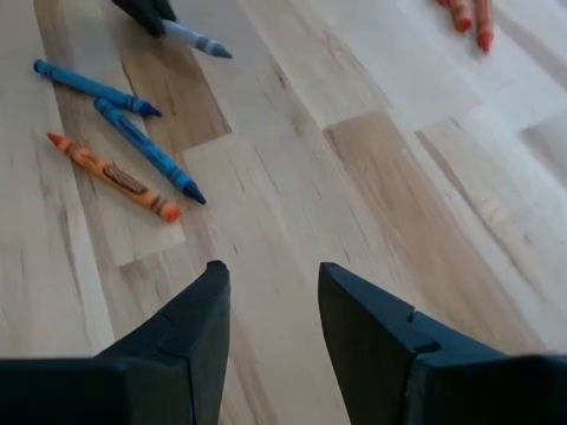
lateral move to align with the blue crayon at <59, 74> (meters; positive means left):
0.12
required vertical end effector shift to the orange crayon at <484, 40>, wrist frame (meters; use signs: + is up):
0.07
lateral move to align with the orange crayon at <484, 40> (meters; positive means left):
-0.13
